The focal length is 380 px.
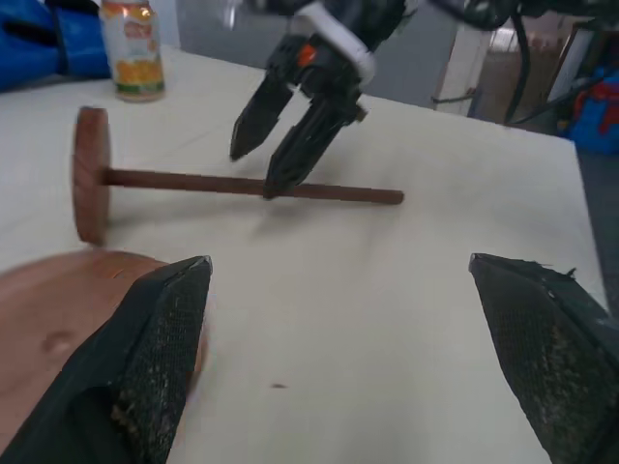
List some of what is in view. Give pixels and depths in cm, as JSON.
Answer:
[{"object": "pole", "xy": [242, 184], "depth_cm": 27.4}]

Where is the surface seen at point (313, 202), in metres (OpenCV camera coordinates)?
(0.004, -0.026, 0.323)

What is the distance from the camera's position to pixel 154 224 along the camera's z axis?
277 millimetres

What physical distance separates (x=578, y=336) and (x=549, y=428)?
20mm

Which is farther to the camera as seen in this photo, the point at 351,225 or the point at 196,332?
the point at 351,225

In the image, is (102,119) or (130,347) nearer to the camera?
(130,347)

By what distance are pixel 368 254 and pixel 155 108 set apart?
0.370 metres

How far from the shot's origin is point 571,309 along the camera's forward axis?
0.218 feet

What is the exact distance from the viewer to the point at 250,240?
27.2cm

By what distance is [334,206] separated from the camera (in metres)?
0.322

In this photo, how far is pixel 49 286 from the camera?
0.690 feet

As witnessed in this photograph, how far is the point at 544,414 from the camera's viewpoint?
0.072 m

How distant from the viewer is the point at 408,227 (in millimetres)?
309

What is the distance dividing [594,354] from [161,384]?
7.3 cm

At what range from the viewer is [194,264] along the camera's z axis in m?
0.092

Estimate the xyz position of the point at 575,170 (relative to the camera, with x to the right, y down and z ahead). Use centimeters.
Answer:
(31.3, -7.4, 44.3)

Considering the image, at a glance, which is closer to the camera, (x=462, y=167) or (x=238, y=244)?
(x=238, y=244)

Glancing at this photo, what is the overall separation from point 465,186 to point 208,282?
338mm
